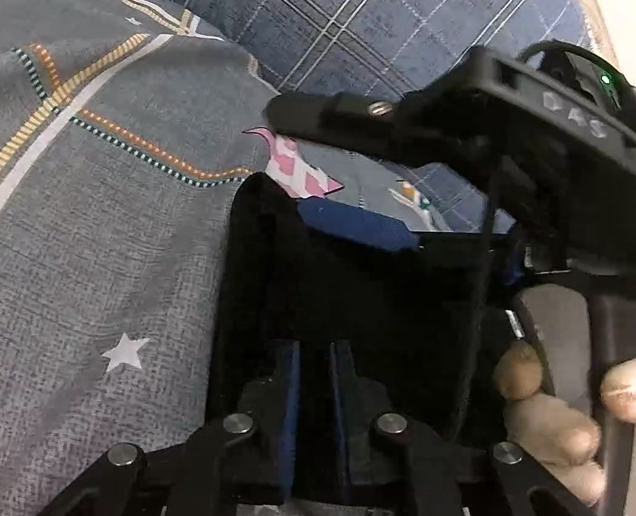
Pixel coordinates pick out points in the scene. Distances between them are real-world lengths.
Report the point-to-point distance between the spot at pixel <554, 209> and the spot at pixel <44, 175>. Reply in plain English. In the real scene, the spot at pixel <554, 209> and the spot at pixel <44, 175> are separated by 0.187 m, point to point.
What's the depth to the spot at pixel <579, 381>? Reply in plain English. The distance from the camera to the spot at pixel <579, 381> is 0.100 m.
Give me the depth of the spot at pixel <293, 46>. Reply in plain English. Looking through the camera, the spot at pixel <293, 46> is about 0.335 m away.
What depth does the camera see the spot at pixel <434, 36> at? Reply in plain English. Relative to the camera, the spot at pixel <434, 36> sits at a depth of 0.357 m.
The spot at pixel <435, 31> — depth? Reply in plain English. The estimated depth of the spot at pixel <435, 31> from the camera is 0.354 m.
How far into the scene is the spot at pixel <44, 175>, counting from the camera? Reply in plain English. The spot at pixel <44, 175> lies at roughly 0.119 m from the camera.
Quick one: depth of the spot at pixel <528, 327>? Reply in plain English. The spot at pixel <528, 327> is at a depth of 0.113 m.
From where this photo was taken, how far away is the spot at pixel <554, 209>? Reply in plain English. As far as I can tell, the spot at pixel <554, 209> is 0.101 m from the camera.
